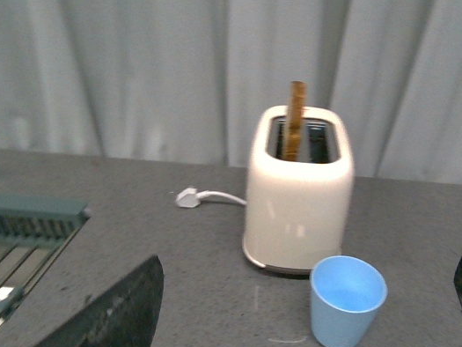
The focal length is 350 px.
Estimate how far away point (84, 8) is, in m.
0.590
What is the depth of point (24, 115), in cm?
70.9
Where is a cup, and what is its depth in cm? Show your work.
Pixel: (348, 289)
Endpoints: (315, 339), (363, 261)
Apparent size = sqrt((363 - 315)**2 + (339 - 261)**2) = 92 px
Physical size ~ 10.1 cm
Distance from the camera = focal length * physical size / apparent size = 350 * 10.1 / 92 = 38.4 cm
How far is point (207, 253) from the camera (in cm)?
51.0
